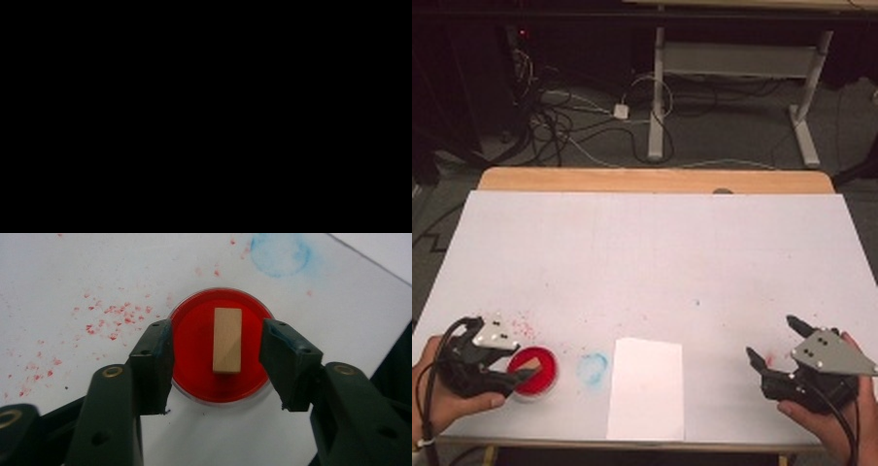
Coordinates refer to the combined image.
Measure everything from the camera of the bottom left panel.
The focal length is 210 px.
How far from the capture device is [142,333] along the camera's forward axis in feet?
0.52

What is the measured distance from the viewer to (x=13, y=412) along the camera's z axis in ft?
0.20

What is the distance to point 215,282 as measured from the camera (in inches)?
6.35

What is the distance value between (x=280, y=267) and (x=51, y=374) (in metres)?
0.19

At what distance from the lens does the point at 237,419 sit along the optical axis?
14.3cm

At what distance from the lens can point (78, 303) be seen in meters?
0.16

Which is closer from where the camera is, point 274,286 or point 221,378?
point 221,378

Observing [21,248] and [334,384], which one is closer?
[334,384]

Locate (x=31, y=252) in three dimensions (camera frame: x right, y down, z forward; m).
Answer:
(-0.145, -0.080, 0.174)

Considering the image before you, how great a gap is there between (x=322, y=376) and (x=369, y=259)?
13.9 cm

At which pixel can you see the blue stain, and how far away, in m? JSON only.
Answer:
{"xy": [281, 254], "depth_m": 0.162}

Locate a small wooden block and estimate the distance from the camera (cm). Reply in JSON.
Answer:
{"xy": [228, 341], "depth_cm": 11.0}

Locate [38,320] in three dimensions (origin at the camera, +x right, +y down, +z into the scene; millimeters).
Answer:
(-131, -23, 163)

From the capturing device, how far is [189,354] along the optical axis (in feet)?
0.46

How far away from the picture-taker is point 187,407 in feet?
0.48

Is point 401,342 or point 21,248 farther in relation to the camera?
point 21,248

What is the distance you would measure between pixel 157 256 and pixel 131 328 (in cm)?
6.1

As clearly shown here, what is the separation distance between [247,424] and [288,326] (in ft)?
0.25

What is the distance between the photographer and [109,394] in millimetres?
65
